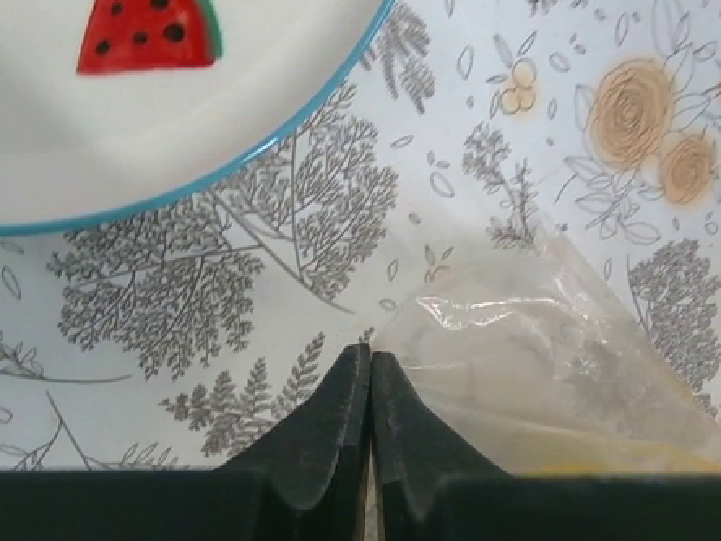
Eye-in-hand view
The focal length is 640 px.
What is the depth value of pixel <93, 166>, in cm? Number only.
15
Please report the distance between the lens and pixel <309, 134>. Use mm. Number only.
187
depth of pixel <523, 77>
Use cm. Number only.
21
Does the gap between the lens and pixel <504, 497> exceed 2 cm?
Yes
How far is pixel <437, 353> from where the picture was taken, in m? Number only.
0.23
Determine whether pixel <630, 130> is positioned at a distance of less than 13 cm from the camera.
No
